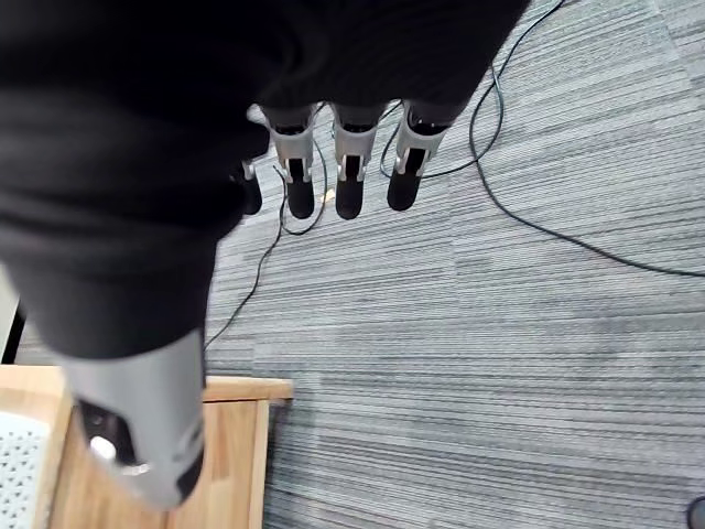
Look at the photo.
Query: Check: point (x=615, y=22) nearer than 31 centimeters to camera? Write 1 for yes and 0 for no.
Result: 0
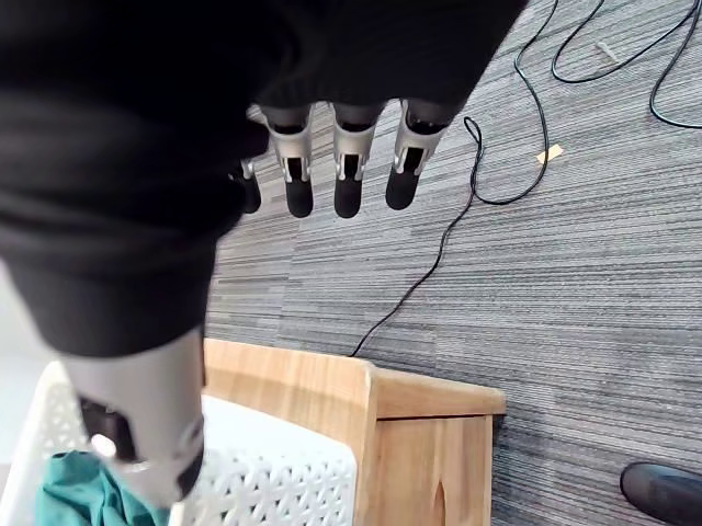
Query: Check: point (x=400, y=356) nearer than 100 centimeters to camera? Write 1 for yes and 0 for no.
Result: 1
